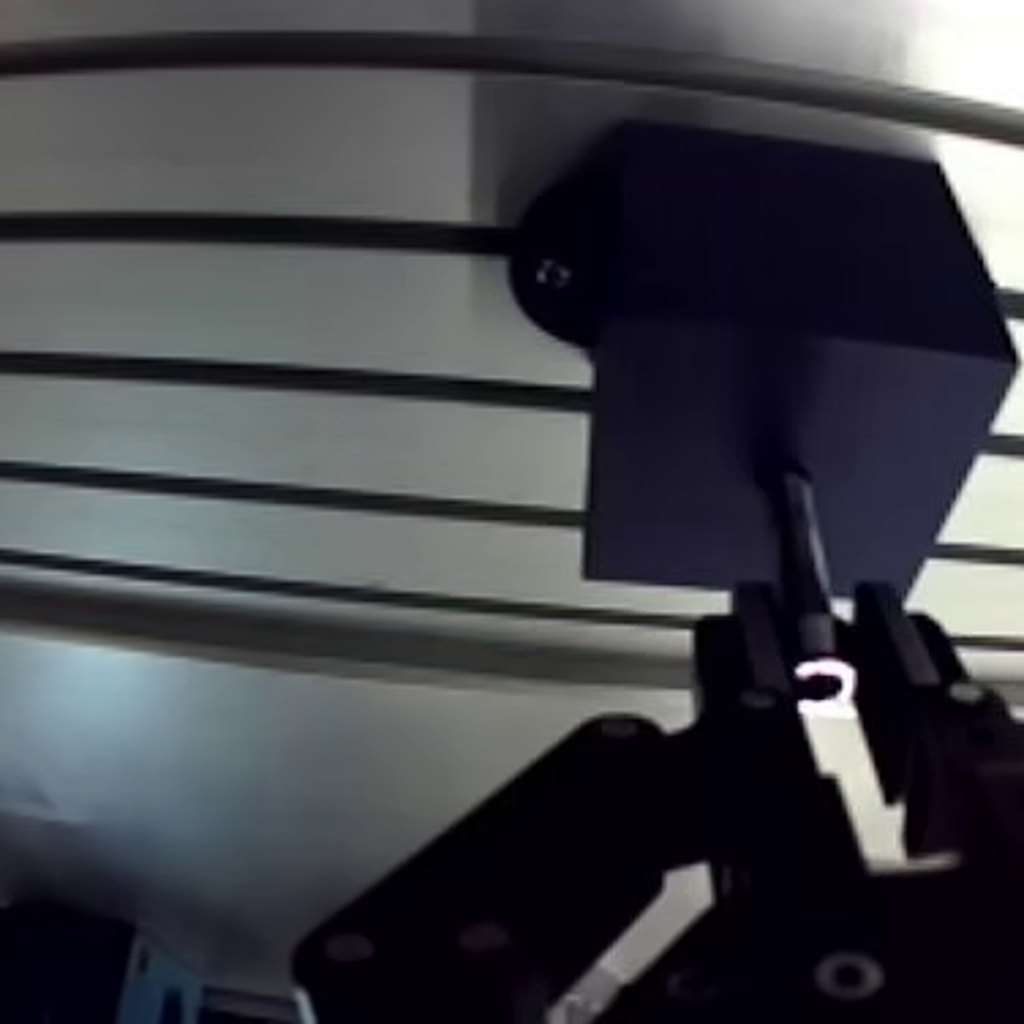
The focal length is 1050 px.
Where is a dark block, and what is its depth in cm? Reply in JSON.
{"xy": [796, 341], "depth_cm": 17.9}
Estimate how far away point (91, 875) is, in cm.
57.7
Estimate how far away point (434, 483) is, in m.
0.311
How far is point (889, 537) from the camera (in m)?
0.208
